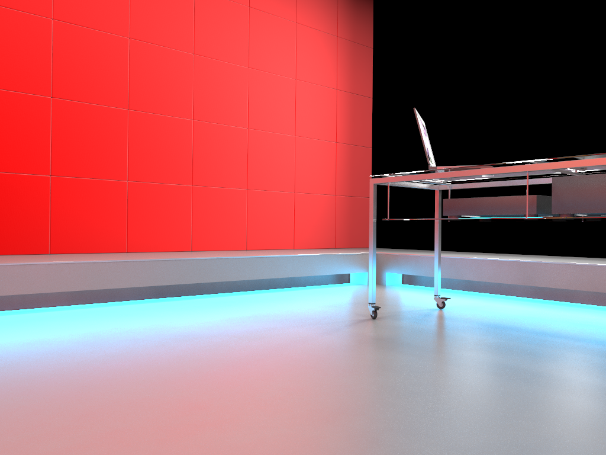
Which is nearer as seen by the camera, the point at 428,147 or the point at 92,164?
the point at 428,147

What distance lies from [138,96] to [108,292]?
1.49 metres

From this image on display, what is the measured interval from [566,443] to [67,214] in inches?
125

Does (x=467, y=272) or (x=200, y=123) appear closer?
(x=467, y=272)

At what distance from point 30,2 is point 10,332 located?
222cm

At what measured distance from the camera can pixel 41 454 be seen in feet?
3.22

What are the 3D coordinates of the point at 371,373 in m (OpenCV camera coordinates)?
(0.20, 0.43, 1.56)

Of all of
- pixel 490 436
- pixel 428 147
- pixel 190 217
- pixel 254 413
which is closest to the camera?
pixel 490 436

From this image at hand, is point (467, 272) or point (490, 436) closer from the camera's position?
point (490, 436)

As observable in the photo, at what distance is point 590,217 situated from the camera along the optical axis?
1.78 meters

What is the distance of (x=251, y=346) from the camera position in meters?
1.91

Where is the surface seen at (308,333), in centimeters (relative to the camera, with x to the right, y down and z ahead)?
(2, 43, 215)

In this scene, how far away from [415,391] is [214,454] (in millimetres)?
610

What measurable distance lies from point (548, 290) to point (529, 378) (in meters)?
1.98

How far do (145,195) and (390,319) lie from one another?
2.09 m

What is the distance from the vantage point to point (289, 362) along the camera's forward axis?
5.52 ft

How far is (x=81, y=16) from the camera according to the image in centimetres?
346

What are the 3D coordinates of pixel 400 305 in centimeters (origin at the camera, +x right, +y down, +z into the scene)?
(55, 44, 297)

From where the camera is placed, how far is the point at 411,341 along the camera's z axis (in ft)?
6.62

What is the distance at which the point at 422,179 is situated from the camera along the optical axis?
7.56ft

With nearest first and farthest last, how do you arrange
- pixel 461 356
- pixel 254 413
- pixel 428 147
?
pixel 254 413, pixel 461 356, pixel 428 147

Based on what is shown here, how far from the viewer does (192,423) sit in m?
1.15

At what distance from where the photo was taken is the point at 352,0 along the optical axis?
5.08m
